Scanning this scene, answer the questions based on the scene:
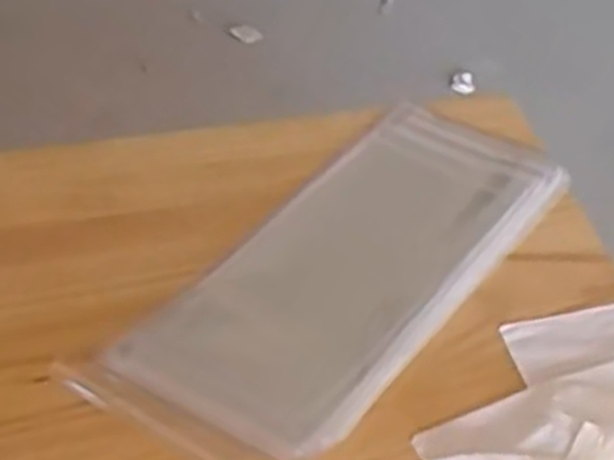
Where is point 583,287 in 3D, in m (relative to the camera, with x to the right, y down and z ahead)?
(0.191, 0.039, 0.658)

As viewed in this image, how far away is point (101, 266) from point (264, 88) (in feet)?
3.680

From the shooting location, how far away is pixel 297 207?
0.726 meters

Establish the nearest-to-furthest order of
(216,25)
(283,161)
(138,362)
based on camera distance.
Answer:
(138,362) → (283,161) → (216,25)

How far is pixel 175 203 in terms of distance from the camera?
0.723m

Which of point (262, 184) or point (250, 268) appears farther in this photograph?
point (262, 184)

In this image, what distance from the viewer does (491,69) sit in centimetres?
186.5

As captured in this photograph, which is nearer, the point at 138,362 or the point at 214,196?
the point at 138,362

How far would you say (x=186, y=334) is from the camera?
0.633 metres

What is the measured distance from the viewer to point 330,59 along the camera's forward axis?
1.823m

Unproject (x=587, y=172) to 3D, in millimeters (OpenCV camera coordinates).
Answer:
(471, -97, 1604)

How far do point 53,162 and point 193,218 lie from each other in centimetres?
11.6

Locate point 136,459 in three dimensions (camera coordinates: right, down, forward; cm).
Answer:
(-9.5, 13.0, 56.5)

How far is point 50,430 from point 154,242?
15.5 cm

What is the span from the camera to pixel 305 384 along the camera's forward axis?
590mm

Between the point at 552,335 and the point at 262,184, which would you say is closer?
the point at 552,335

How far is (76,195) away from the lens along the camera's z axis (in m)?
0.718

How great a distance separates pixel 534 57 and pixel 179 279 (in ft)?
4.566

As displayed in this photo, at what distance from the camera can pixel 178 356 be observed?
0.620 meters

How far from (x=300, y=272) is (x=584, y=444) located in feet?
0.742

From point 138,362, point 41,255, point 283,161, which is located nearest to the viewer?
point 138,362

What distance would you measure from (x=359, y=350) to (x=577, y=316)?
15.2 cm

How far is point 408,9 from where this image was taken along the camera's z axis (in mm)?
1963
